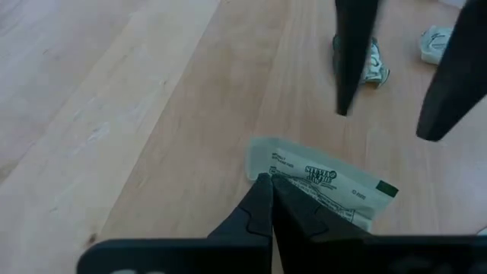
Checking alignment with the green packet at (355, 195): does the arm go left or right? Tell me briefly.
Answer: Right!
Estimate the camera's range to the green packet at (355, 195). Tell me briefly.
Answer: Roughly 10.1 centimeters from the viewpoint.
